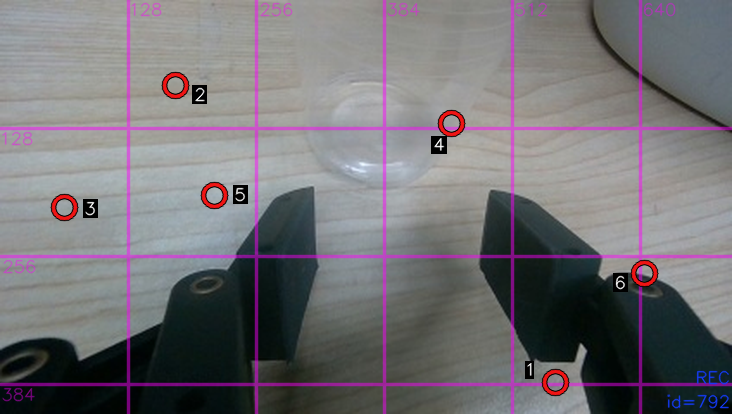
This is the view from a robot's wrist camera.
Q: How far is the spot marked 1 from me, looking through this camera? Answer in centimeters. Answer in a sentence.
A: The distance from the camera to the spot marked 1 is 10.4 cm.
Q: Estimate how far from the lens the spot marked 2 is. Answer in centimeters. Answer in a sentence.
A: In this image, the depth of the spot marked 2 is roughly 13.6 cm.
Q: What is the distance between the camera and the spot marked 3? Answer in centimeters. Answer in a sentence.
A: Along the camera's viewing axis, the spot marked 3 is 11.0 cm out.
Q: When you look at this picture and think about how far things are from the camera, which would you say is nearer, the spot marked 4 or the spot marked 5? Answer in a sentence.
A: In the comparison between the spot marked 4 and the spot marked 5, the closer to the camera is the spot marked 5.
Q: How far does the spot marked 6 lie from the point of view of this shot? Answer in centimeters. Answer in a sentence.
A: Relative to the camera, the spot marked 6 sits at a depth of 12.3 cm.
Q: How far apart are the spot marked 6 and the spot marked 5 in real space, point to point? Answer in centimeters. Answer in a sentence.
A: The spot marked 6 and the spot marked 5 are 14.2 cm apart.
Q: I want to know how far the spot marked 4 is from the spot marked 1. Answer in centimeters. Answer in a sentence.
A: The actual distance between the spot marked 4 and the spot marked 1 is close to 9.3 cm.
